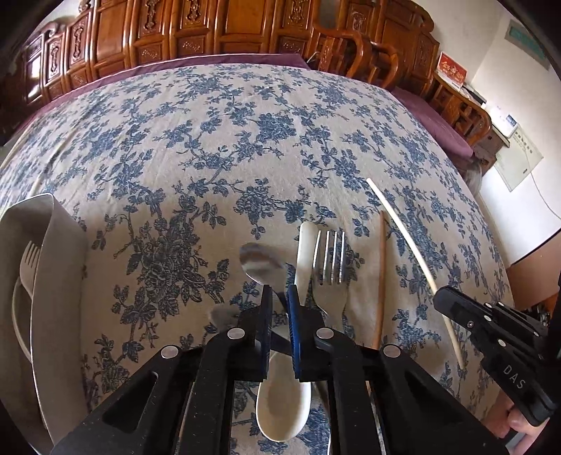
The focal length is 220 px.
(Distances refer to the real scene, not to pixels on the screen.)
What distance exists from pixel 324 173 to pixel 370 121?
0.19m

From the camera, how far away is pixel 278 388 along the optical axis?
0.10 m

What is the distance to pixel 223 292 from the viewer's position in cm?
13.9

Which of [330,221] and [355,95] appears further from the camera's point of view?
[355,95]

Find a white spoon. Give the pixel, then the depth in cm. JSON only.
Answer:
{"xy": [286, 406], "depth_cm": 9.8}

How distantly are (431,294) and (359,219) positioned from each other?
0.337 ft

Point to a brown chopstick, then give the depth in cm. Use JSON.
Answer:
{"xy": [380, 280], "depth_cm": 16.2}

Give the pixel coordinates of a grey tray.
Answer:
(53, 280)

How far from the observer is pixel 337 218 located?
18.4cm

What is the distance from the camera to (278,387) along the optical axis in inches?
4.15

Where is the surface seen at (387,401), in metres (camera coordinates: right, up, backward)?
(0.033, -0.050, -0.045)

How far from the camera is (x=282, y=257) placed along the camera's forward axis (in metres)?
0.16

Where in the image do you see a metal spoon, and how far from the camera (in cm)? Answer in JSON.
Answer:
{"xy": [261, 264], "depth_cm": 15.2}

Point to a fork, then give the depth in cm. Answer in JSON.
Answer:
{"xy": [330, 257], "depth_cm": 15.8}

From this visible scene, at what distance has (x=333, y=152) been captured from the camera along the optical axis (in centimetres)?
23.0

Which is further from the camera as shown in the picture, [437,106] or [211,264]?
[437,106]

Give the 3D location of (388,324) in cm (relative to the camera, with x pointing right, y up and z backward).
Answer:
(8.5, -6.8, -14.4)

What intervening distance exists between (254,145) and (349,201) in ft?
0.37

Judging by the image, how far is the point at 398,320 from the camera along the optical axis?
147 millimetres

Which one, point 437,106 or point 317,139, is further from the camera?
point 437,106

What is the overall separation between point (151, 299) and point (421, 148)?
42.3cm

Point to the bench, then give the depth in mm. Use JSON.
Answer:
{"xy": [210, 139], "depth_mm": 208}

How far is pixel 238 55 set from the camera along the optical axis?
2.238 feet
